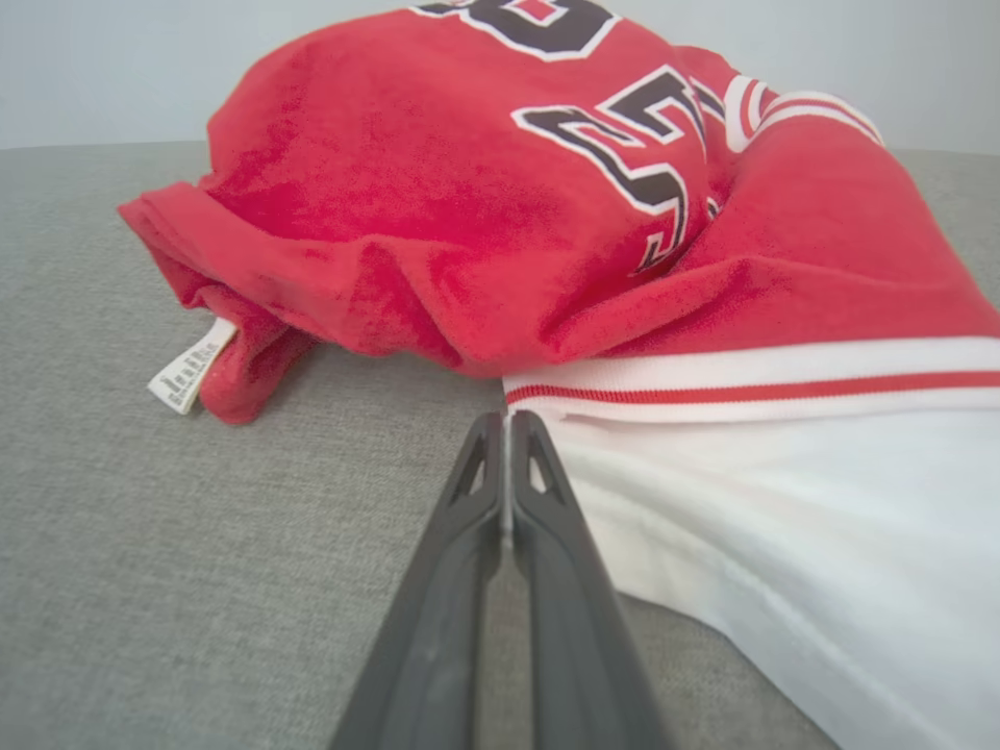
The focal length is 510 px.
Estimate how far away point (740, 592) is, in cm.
10.8
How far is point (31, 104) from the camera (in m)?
0.518
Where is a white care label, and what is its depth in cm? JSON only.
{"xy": [175, 383], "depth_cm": 15.9}
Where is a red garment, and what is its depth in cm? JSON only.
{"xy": [485, 154], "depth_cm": 12.7}
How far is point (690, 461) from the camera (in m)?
0.118
